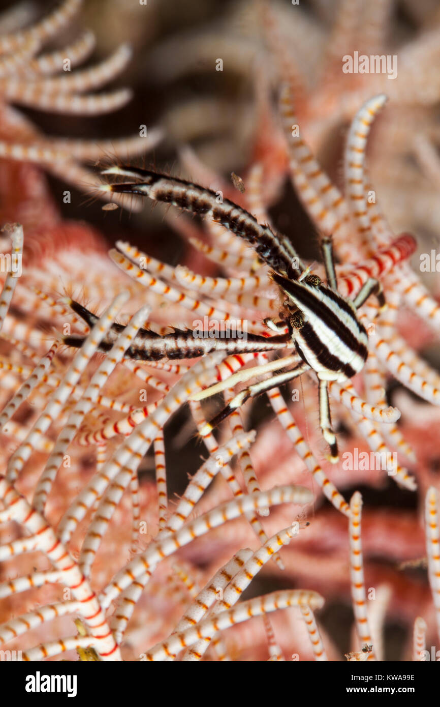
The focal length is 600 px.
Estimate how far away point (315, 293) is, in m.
0.052
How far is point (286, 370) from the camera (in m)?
0.055
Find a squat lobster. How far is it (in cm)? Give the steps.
Pixel: (302, 307)
Edges: (101, 188), (355, 373)
Size in the image = √((355 - 101)² + (373 - 188)²) = 314 px
True size ≈ 2.7 cm
Depth = focal length × true size / size in the image = 600 × 2.7 / 314 = 5.2 cm
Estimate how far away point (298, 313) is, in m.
0.051
